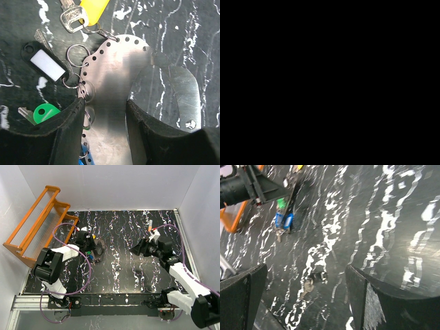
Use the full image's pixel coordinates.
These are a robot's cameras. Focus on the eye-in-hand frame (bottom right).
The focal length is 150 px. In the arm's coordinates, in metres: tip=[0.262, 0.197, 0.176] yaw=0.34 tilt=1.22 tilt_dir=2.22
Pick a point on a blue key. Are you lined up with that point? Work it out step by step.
Blue key: pixel (287, 221)
Going straight down, the gripper lands at: (362, 274)
Offset right in the image ≈ -0.192 m
Offset up in the image ≈ 0.150 m
Image right, in the arm's axes = (cos(yaw), sin(yaw)) = (cos(0.34), sin(0.34)) = (0.943, 0.333)
Image up, in the arm's axes = (-sin(yaw), cos(yaw)) = (-0.333, 0.943)
Move = offset right · image right + offset up · image up = -0.192 · (0.943, 0.333) + 0.150 · (-0.333, 0.943) = (-0.231, 0.078) m
Target = tip + move = (0.262, 0.197) + (-0.231, 0.078) = (0.031, 0.275) m
Length of the move = √((-0.231)² + 0.078²) = 0.244 m
Lined up (within 0.02 m)? 0.244 ≥ 0.02, so no
